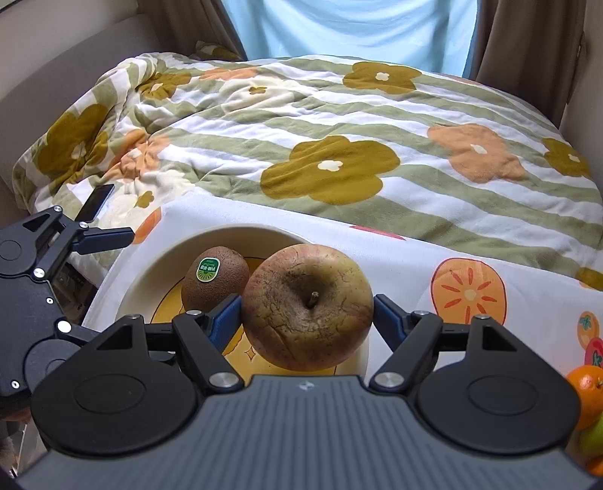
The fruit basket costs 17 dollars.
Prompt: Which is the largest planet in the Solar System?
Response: Jupiter

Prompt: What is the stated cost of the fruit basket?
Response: 17 dollars

Prompt: What depth does the camera see the surface at (415, 89) at in inches? Just the number.
Response: 32.5

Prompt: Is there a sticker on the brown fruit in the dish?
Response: Yes, the brown fruit bears a sticker.

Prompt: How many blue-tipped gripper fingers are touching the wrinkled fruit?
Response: Two

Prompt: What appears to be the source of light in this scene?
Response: Daylight from the window

